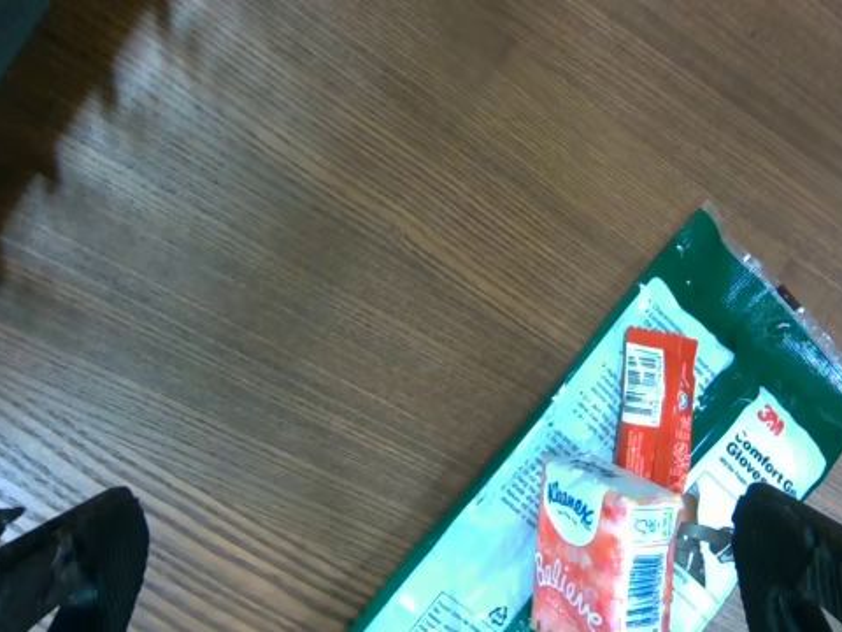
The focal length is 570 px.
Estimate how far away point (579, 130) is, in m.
0.246
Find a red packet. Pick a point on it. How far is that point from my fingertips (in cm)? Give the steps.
Where the fingertips would meet: pixel (438, 519), depth ≈ 9.5 cm
Red packet: pixel (658, 378), depth ≈ 23.0 cm
Ahead = object depth - fingertip depth = 23.0 - 9.5 = 13.5 cm
Right of the fingertips ≈ 8.8 cm
Down from the fingertips ≈ -0.9 cm
Straight-line distance = √(ahead² + right² + down²) = √(13.5² + 8.8² + (-0.9)²) = 16.1 cm
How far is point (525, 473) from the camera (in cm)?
23.2
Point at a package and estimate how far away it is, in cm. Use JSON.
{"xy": [607, 509], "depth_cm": 18.9}
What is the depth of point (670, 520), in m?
0.185
